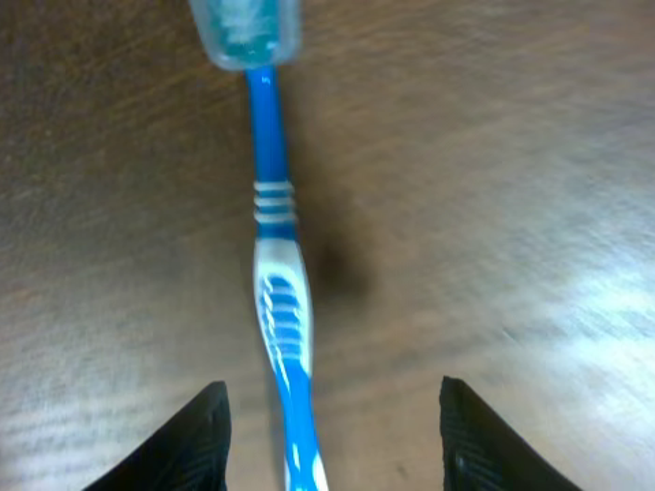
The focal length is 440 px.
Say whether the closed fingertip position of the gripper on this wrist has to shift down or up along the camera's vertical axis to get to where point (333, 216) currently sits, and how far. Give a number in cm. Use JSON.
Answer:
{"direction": "up", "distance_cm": 4.2}

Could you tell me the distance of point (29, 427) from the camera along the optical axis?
0.15m

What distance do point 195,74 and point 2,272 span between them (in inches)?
3.25

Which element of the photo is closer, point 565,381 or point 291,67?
point 291,67

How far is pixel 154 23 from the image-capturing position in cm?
9.8

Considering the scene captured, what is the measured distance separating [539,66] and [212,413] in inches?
3.80

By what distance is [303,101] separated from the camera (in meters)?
0.10

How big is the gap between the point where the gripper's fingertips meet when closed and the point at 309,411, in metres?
0.03

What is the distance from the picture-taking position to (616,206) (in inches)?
4.04

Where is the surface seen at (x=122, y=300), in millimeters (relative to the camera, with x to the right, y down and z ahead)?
(-58, 16, 125)

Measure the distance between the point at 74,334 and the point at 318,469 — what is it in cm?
8.3

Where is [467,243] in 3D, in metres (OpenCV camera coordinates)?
(0.034, -0.001, 0.109)

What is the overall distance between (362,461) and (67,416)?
3.80 inches

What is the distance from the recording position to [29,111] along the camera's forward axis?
10.8 cm

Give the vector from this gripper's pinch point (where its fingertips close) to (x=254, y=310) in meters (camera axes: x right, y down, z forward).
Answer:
(-0.019, -0.017, 0.027)

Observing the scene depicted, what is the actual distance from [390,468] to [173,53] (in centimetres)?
13.1

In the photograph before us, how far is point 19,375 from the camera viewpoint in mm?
138

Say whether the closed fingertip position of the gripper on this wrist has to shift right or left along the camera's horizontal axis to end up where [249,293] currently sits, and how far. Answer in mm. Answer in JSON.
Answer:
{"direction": "left", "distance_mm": 20}

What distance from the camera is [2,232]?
12.1 cm

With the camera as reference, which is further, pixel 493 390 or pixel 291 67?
pixel 493 390

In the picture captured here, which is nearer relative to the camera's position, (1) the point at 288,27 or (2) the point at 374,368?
(1) the point at 288,27

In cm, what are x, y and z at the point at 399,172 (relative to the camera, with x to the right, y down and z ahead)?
(1.7, -1.7, 10.5)

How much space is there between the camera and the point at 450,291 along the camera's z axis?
0.11 m

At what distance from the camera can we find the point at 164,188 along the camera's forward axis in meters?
0.11

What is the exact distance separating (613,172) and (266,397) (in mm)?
108
